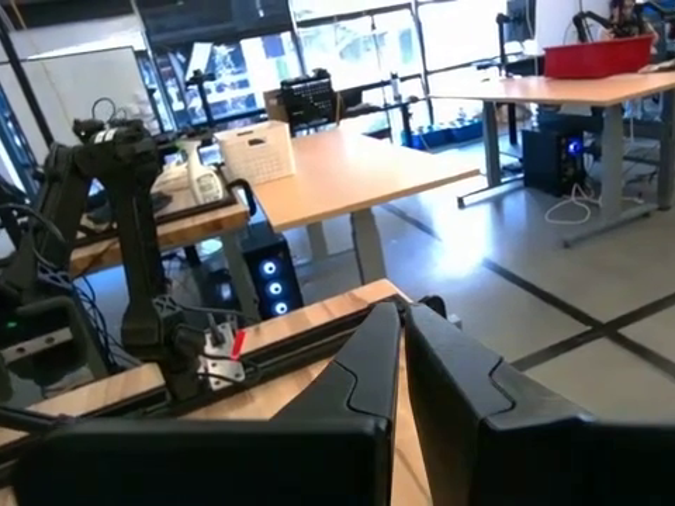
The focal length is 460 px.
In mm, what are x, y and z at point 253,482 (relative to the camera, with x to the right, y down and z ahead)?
(-6, 17, 35)

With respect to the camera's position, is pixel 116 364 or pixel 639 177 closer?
pixel 116 364

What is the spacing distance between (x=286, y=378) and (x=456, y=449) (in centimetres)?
67.3

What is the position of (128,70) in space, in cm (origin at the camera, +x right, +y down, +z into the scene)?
(-195.0, -170.9, 437.6)

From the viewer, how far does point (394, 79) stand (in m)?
4.493

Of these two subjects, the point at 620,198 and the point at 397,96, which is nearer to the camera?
the point at 620,198

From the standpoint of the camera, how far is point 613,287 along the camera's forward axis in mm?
2126

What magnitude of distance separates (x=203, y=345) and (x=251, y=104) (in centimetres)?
439.6

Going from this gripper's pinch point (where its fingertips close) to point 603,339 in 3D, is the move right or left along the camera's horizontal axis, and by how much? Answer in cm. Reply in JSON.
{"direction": "right", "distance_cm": 108.7}

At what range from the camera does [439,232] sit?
124.83 inches

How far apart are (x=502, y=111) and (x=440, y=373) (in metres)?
4.462

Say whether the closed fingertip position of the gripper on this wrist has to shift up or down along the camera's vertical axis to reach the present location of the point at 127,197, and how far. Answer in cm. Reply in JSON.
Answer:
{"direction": "up", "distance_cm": 9.0}

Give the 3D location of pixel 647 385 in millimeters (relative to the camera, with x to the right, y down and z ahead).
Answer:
(1108, 474, 1556)

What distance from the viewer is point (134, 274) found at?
630 mm

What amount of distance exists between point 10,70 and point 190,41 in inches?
61.40

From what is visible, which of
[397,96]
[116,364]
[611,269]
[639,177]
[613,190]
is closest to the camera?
[116,364]

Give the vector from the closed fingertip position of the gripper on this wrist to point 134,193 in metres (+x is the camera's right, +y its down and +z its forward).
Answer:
(-0.282, -0.096, 0.506)

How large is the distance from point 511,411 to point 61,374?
0.422 metres

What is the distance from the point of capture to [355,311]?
0.821 metres

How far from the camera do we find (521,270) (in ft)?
8.104

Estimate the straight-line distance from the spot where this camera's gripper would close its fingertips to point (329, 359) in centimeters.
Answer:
64.3

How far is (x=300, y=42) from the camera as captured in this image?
467.8 cm

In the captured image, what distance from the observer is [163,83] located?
171.36 inches

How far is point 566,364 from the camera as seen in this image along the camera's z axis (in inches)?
68.64

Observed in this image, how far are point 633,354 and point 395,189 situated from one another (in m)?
1.148

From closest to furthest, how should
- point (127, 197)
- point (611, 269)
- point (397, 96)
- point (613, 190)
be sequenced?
point (127, 197)
point (611, 269)
point (613, 190)
point (397, 96)
